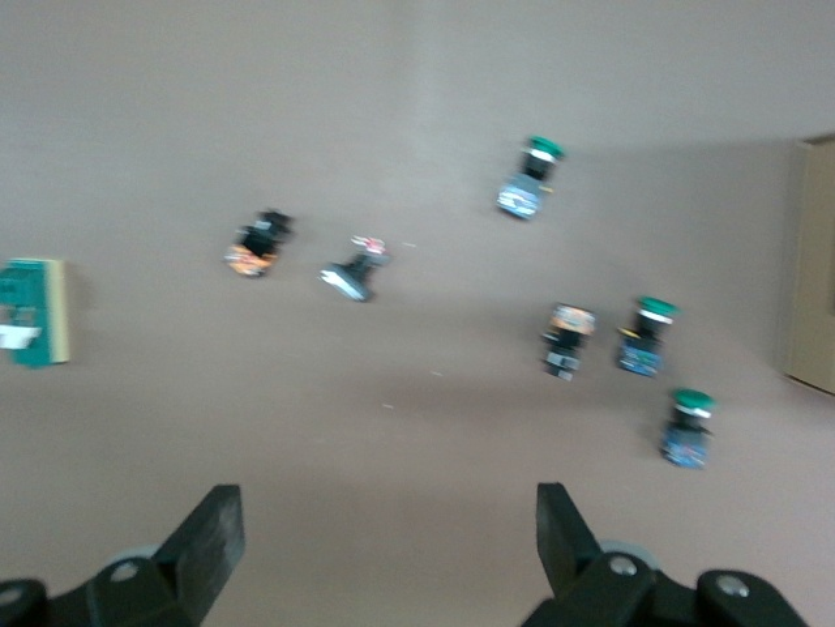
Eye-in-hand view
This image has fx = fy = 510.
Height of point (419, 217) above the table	0.0 cm.
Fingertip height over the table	39.9 cm.
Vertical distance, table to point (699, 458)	2.8 cm.
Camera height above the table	55.0 cm.
